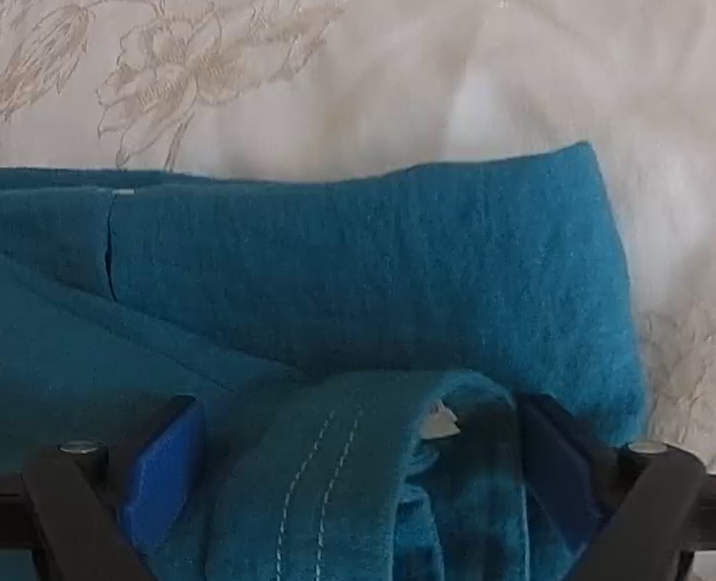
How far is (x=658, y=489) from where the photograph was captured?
8.4cm

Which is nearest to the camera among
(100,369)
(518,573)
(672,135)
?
(518,573)

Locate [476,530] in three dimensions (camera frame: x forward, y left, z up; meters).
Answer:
(0.134, -0.022, -0.045)

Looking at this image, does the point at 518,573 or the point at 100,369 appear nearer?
the point at 518,573

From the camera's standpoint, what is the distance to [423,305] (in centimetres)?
15.9

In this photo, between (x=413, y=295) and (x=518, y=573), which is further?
(x=413, y=295)

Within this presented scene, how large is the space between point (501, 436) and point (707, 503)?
52mm

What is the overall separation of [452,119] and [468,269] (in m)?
0.064

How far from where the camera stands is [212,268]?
0.174 meters

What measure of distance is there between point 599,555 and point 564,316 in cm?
8.4

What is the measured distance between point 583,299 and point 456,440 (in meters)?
0.041

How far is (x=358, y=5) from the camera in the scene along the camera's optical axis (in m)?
0.235

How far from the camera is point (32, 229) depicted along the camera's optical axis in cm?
20.3

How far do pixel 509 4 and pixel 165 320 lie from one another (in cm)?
14.2

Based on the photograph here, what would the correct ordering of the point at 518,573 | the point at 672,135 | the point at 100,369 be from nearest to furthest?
the point at 518,573 < the point at 100,369 < the point at 672,135

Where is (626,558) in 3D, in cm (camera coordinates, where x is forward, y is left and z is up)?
(7.0, -2.8, -2.8)

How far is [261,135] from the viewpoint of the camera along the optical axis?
0.225 meters

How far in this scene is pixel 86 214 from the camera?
0.198 m

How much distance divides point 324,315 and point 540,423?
0.056 m

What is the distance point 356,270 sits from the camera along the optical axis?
16.2 cm

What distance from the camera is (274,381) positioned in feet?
0.506

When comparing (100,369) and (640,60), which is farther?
(640,60)

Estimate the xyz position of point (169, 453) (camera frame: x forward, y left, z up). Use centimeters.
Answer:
(11.8, 3.1, -2.7)
